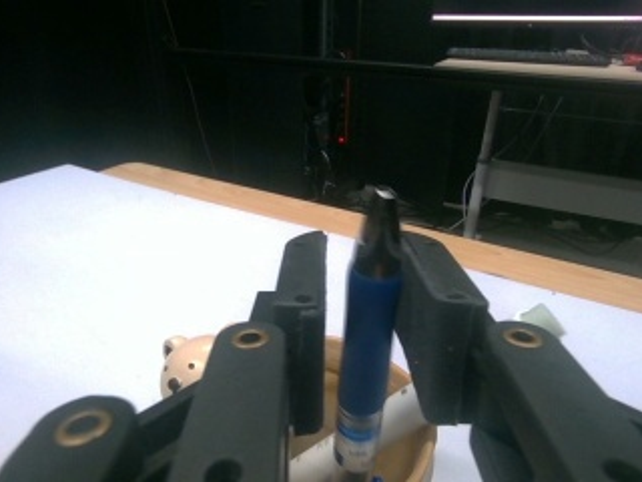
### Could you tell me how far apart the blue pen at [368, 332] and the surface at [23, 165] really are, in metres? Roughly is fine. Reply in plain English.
Just about 1.3 meters.

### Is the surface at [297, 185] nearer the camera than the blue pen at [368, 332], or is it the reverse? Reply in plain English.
The blue pen at [368, 332] is closest.

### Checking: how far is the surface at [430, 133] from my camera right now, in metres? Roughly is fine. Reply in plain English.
It's roughly 1.8 meters from the lens.

